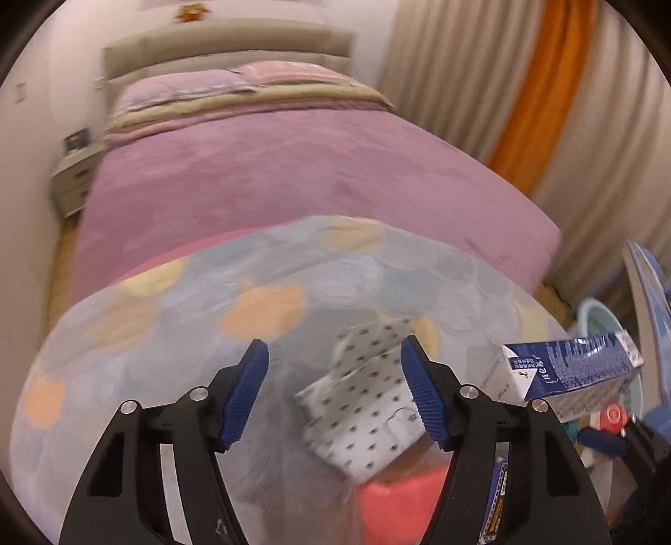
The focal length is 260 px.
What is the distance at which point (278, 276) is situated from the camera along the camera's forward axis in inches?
7.28

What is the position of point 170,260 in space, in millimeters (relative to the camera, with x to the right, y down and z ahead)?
(-133, -15, 179)

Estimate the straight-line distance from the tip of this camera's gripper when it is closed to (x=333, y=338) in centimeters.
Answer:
3.2

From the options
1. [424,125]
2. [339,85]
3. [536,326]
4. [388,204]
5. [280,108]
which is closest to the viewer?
[536,326]

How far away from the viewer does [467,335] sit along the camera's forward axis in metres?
0.181

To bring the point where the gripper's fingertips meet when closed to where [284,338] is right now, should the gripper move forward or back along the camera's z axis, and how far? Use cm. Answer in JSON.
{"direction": "forward", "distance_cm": 2.5}

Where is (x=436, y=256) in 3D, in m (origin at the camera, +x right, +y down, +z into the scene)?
(0.094, -0.021, 0.230)

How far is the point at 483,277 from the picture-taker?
0.739 ft

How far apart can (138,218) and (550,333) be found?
2.507 feet

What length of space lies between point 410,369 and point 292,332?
0.083 m

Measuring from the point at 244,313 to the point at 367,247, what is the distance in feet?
0.379

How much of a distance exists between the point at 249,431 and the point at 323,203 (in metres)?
0.532

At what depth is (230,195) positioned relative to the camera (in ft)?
1.813

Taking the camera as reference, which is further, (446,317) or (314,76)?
(314,76)

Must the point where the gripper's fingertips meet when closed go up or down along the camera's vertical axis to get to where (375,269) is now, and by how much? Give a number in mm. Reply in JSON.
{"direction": "up", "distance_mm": 42}

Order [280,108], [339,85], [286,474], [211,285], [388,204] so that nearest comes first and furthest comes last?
[286,474] → [211,285] → [388,204] → [280,108] → [339,85]

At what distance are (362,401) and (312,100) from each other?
147.7 centimetres

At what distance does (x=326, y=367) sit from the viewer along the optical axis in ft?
0.489

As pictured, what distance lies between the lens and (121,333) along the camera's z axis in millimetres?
130

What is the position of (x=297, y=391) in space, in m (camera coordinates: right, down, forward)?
(-0.022, 0.064, 0.137)

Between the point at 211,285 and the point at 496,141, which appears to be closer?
the point at 211,285

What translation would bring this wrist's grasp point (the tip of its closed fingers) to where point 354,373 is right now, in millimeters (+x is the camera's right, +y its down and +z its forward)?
(11, 18, 7)

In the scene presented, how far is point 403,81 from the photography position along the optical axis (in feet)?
5.575

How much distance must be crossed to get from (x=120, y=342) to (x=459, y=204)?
84.5 centimetres

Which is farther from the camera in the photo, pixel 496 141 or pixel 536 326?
pixel 496 141

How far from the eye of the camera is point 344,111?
125.7cm

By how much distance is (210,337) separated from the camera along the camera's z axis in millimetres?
146
